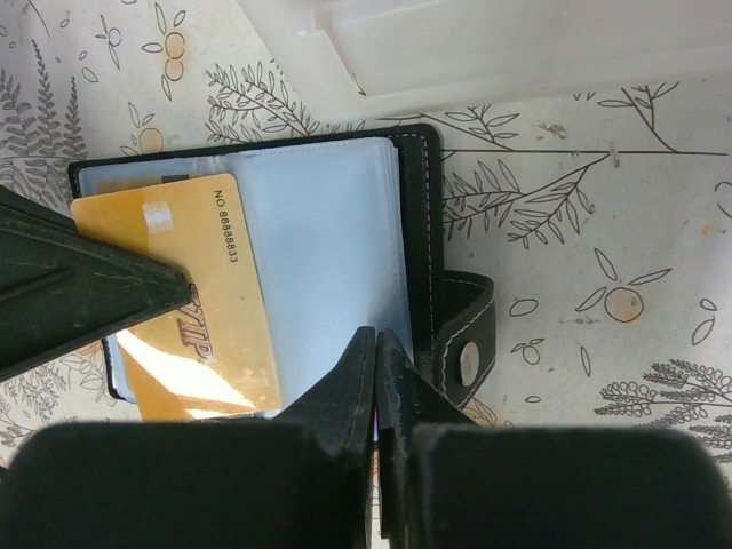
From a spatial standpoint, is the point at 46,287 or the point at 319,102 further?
the point at 46,287

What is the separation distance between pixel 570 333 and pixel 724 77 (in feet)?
0.229

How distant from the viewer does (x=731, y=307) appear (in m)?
0.115

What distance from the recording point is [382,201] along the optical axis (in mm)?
143

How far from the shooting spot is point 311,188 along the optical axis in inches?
5.99

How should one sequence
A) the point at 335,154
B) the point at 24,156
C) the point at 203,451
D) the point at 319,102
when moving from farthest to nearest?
1. the point at 24,156
2. the point at 335,154
3. the point at 319,102
4. the point at 203,451

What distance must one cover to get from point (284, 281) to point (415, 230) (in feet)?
0.165

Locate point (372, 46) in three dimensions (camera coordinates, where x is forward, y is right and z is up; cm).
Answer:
(10.1, 0.1, 4.6)

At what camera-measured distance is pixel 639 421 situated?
0.129 metres

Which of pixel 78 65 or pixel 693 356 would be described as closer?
pixel 693 356

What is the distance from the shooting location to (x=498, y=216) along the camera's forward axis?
13.6 centimetres

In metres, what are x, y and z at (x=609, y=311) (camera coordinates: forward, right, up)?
(0.127, 0.064, -0.010)

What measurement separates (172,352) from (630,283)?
5.93 inches

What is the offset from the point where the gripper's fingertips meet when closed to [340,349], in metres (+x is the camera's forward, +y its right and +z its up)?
(0.014, -0.012, -0.005)

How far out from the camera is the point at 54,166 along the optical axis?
220 millimetres

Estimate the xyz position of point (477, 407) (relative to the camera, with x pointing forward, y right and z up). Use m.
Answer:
(0.149, 0.034, -0.041)

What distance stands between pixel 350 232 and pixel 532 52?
0.243ft

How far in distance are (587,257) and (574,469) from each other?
107 mm

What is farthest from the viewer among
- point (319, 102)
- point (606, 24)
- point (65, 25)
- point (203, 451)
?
point (65, 25)

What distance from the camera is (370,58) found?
104 millimetres

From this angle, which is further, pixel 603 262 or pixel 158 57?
pixel 158 57

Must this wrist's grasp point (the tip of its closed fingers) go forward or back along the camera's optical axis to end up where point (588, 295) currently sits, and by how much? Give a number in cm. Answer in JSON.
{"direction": "back", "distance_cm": 2.0}

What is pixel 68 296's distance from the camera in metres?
0.161

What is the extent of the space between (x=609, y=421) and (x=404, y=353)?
6.2 centimetres

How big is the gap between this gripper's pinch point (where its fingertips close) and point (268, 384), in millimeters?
52

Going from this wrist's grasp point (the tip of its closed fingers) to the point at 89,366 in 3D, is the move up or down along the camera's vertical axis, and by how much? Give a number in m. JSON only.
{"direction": "down", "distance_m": 0.024}

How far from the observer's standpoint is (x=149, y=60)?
0.184m
